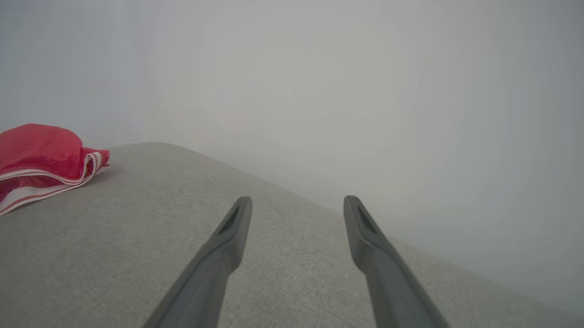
(1) Point to the plain wall. (Use unknown if it's out of view.)
Solution: (x=319, y=91)
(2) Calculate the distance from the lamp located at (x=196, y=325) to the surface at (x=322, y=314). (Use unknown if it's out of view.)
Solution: unknown
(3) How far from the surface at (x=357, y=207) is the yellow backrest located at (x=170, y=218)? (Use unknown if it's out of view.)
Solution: unknown
